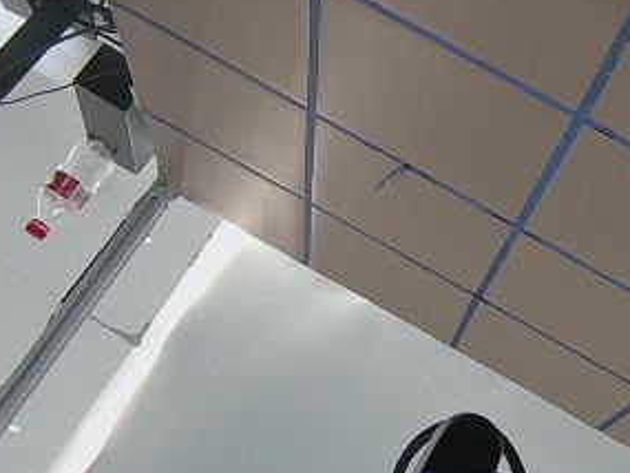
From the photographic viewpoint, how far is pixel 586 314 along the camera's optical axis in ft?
3.607

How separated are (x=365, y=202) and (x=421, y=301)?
241 millimetres

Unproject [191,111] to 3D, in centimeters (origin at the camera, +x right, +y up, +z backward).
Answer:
(-14.1, 14.5, -122.8)

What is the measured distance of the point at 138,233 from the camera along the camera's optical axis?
148.9 cm

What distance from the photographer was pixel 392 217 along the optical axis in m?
1.169

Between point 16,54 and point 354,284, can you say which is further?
point 354,284

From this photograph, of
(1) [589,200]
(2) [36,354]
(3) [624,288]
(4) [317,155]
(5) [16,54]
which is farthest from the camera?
(2) [36,354]

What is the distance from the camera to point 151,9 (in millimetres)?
1052

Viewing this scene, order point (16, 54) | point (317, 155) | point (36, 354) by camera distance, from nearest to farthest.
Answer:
point (317, 155)
point (16, 54)
point (36, 354)

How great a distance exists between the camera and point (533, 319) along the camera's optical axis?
119.7 centimetres

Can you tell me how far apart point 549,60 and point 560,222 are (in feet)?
0.803

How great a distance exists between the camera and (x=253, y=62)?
1029mm

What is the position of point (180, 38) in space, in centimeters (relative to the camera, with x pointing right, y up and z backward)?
(-13.5, 20.1, -107.7)

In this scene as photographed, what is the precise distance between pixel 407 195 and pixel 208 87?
247 millimetres

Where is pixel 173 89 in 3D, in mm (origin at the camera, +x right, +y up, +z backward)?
(-158, 167, -1205)

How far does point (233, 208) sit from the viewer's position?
1.450m

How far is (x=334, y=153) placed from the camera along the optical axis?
3.637 feet

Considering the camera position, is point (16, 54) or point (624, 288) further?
point (16, 54)

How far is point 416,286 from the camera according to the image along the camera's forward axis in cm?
132.3

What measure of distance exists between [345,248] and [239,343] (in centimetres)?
119.0

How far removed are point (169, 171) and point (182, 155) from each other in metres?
0.095

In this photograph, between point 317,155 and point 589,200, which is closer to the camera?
point 589,200

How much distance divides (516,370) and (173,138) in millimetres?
548
